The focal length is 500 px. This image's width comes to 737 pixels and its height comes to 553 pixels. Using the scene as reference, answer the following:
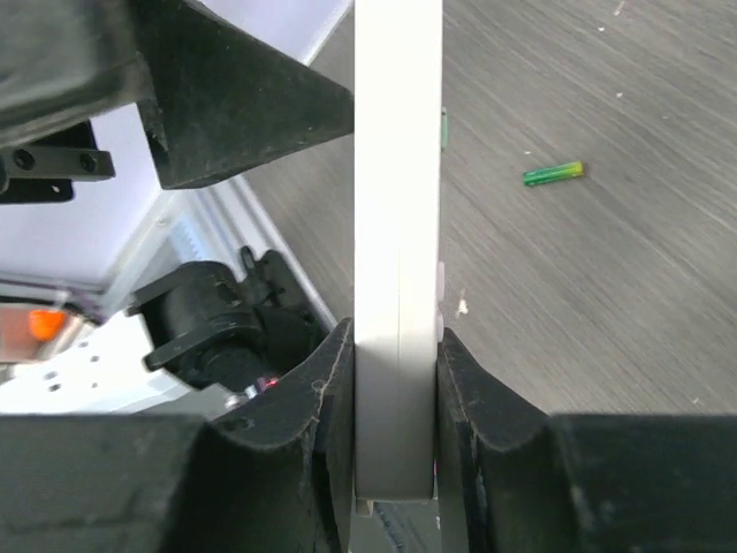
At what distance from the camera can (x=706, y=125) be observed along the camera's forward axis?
30.0 cm

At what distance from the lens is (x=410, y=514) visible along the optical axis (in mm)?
380

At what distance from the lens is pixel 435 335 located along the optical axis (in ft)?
0.367

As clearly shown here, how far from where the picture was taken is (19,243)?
606 mm

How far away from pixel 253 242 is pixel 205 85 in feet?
1.267

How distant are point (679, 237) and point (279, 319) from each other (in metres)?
0.304

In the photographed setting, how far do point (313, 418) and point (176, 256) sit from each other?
58.7cm

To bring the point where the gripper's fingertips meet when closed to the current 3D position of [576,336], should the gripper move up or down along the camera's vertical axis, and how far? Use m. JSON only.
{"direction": "down", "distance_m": 0.024}

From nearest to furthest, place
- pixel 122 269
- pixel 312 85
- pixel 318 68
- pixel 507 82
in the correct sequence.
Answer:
1. pixel 312 85
2. pixel 507 82
3. pixel 318 68
4. pixel 122 269

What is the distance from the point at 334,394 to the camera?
0.091m

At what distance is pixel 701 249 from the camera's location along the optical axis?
0.291 m

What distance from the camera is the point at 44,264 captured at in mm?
643

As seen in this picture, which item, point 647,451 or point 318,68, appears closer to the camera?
point 647,451

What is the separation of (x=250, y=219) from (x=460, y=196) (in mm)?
250

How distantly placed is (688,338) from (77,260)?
683mm

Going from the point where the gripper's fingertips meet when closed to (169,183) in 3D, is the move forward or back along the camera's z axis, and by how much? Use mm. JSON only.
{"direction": "forward", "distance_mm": 24}

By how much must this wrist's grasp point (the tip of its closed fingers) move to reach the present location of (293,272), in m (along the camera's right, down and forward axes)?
(-0.082, -0.021, 0.349)

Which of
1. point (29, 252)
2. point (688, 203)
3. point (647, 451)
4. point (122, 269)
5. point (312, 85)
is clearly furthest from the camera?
point (122, 269)

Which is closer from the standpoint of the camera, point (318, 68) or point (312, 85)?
point (312, 85)

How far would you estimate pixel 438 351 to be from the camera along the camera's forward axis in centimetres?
11.8

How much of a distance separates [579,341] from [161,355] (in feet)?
0.911

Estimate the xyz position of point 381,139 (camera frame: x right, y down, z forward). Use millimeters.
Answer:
(3, -30, 110)

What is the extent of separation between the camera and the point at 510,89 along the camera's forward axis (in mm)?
387

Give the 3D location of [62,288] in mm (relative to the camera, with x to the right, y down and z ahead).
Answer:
(-391, 16, 666)

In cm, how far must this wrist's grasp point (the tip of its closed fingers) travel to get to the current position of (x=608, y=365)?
22.5

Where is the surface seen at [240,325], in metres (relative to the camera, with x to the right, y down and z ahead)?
(-0.089, 0.034, 0.355)

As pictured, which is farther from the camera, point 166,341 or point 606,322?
point 166,341
